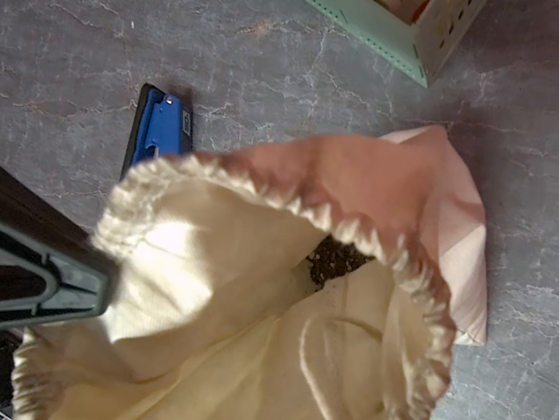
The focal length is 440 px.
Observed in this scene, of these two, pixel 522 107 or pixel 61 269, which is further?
pixel 522 107

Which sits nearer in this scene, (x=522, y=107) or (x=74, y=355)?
(x=74, y=355)

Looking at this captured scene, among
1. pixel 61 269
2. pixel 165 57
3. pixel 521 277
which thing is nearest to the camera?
pixel 61 269

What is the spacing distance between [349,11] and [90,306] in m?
0.299

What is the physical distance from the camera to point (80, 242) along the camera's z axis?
13.4cm

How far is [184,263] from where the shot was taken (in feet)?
0.433

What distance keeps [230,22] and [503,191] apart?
294 mm

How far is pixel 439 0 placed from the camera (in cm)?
29.8

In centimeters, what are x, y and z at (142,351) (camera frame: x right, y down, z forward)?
(-4.1, 4.2, 14.5)

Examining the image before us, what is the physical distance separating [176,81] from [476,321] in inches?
13.90

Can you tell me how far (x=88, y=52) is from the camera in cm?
53.1

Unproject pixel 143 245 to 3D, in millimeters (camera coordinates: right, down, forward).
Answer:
(-36, 10, 133)

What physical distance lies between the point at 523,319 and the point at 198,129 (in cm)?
34.0

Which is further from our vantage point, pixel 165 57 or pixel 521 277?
pixel 165 57

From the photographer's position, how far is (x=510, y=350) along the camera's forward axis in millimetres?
321

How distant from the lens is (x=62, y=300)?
13.6cm

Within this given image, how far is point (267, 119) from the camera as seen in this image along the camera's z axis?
1.428 feet

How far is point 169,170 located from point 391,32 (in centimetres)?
26.4

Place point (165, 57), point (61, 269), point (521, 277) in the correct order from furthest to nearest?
point (165, 57) → point (521, 277) → point (61, 269)

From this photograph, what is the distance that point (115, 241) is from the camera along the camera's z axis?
13.3 centimetres

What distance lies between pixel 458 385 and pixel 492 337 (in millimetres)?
48

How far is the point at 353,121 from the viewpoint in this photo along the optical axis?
0.400 m

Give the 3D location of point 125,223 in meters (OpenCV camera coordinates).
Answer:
(-0.038, 0.004, 0.128)
